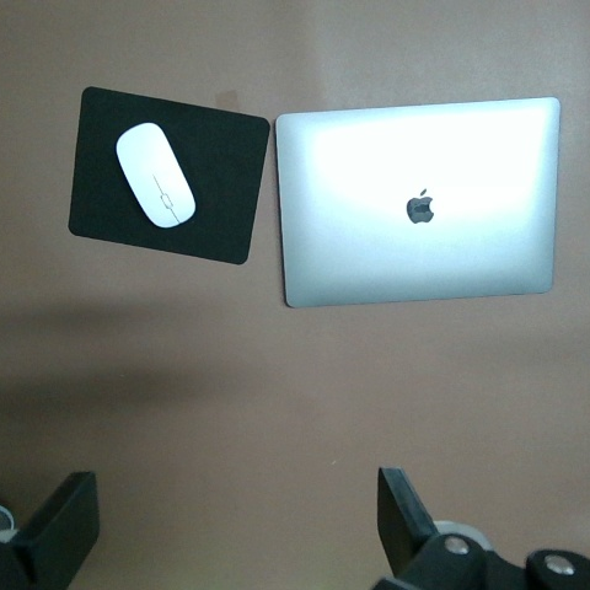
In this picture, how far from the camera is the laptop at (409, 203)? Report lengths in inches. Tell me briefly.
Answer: The laptop at (409, 203) has a depth from the camera of 20.6 in.
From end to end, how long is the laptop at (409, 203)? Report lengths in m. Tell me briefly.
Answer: The span of the laptop at (409, 203) along its longest direction is 0.305 m.
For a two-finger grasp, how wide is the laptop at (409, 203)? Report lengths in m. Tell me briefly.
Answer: The width across the laptop at (409, 203) works out to 0.212 m.
